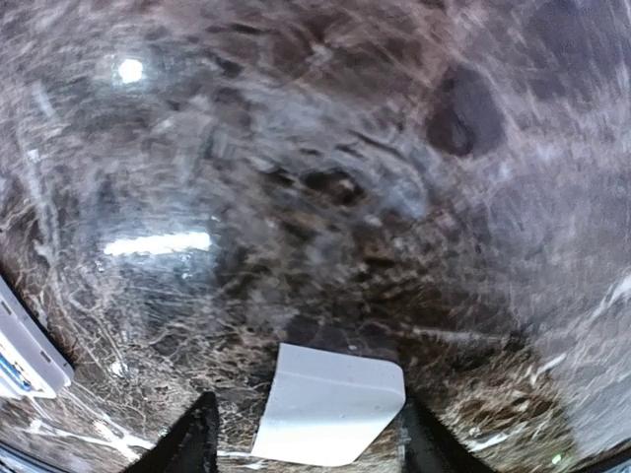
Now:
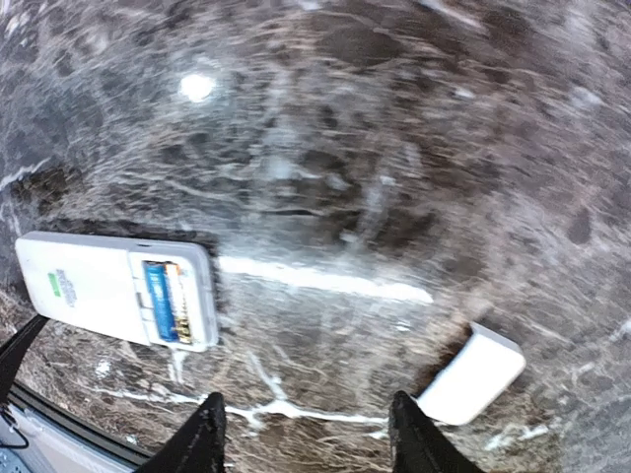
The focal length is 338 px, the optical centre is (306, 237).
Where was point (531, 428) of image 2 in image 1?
[480, 441]
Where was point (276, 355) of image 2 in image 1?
[84, 392]
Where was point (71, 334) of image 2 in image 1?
out of view
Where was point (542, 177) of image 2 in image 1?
[308, 23]
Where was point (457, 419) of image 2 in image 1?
[332, 463]
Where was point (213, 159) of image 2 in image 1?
out of view
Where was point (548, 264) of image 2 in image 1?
[403, 217]
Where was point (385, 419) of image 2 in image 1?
[249, 453]
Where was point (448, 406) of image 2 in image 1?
[302, 454]
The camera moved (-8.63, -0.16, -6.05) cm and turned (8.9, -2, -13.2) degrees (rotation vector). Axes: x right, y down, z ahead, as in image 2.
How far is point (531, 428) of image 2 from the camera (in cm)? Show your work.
Same point in image 1: (480, 441)
Lens distortion: too large to triangulate
Depth by eye ≈ 15.4 cm
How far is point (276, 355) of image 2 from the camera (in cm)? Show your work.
Same point in image 1: (84, 392)
Lens distortion: too large to triangulate
Depth by eye ≈ 16.2 cm
